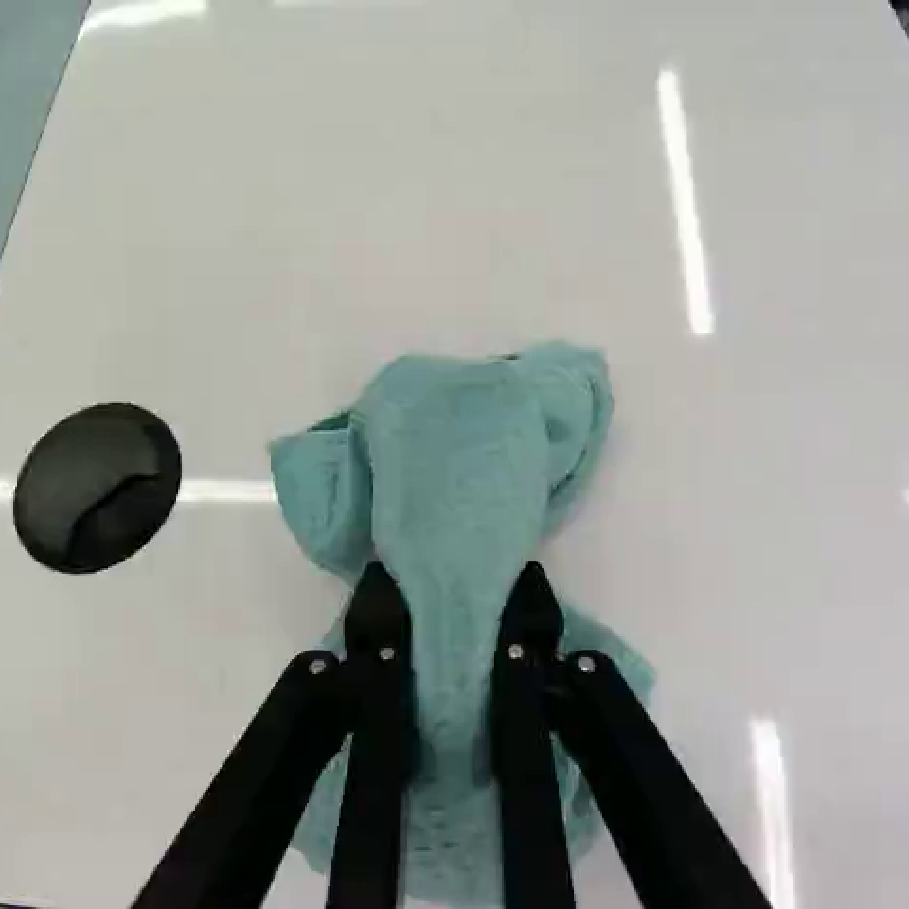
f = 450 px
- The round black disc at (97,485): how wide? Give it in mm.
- 91 mm.
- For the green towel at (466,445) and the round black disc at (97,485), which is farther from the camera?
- The round black disc.
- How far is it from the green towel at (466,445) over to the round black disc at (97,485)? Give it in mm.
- 207 mm.
